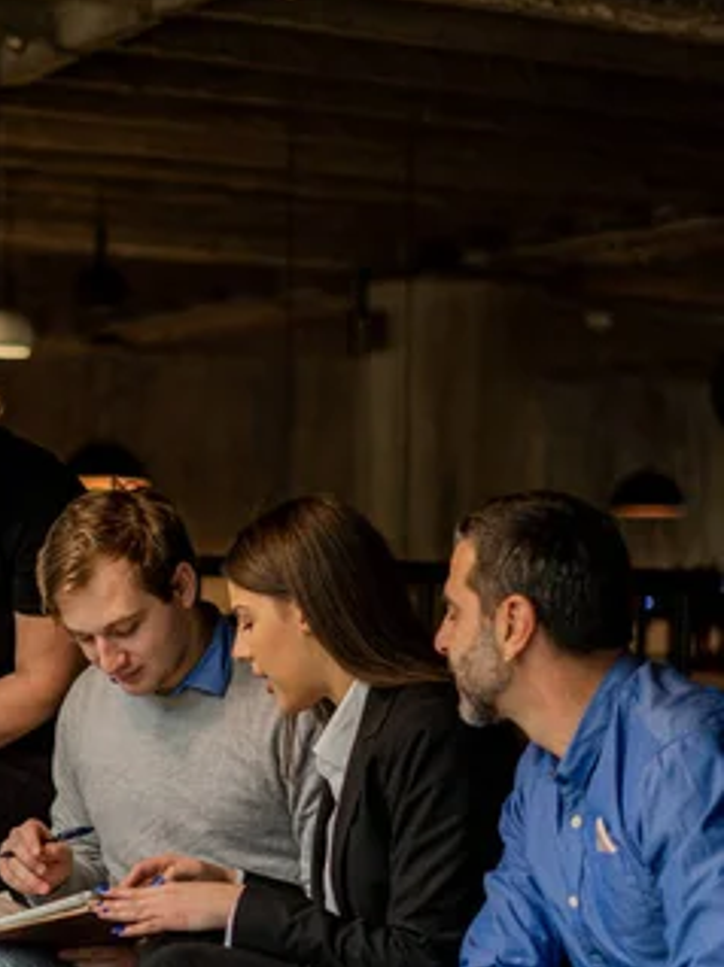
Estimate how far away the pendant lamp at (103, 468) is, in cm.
1303.9
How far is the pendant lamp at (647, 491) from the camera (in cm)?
1402.0
